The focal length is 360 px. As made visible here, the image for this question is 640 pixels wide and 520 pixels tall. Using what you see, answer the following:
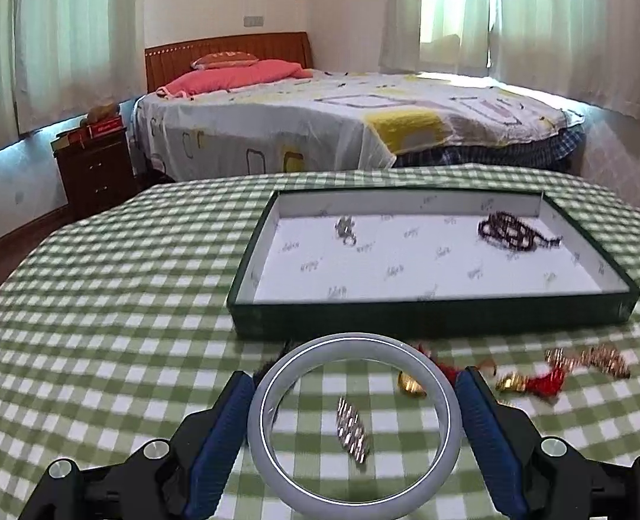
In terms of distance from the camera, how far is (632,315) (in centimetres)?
23.7

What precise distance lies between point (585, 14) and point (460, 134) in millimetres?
1238

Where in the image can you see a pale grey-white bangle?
[354, 504]

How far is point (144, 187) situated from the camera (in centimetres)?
218.2

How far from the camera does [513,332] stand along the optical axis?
0.241 meters

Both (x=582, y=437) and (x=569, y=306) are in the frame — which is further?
(x=569, y=306)

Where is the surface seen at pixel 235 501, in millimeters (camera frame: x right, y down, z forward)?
(-47, 122, 152)

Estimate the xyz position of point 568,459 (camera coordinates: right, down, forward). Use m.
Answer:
(0.056, 0.045, 0.059)

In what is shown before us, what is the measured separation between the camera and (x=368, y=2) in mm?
2090

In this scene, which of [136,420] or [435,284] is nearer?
[136,420]

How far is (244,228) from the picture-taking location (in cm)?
41.8

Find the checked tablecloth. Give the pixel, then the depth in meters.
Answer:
(55,338), 0.266 meters

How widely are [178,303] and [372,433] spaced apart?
0.201m

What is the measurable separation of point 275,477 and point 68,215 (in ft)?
8.325

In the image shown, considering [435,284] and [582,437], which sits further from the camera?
[435,284]

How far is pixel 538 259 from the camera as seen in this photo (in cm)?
32.0

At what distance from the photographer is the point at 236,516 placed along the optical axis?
145 mm

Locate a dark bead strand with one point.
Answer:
(514, 232)

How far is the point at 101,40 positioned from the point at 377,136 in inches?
86.45

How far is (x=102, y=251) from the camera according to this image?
406 mm
